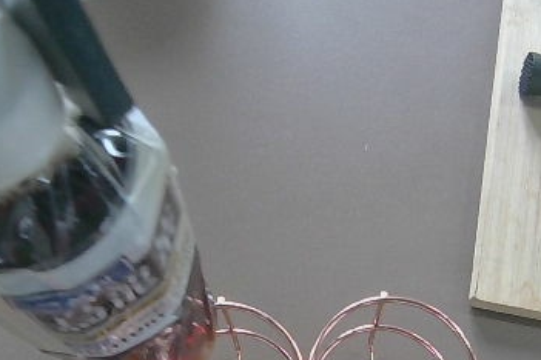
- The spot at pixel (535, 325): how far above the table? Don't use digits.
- zero centimetres
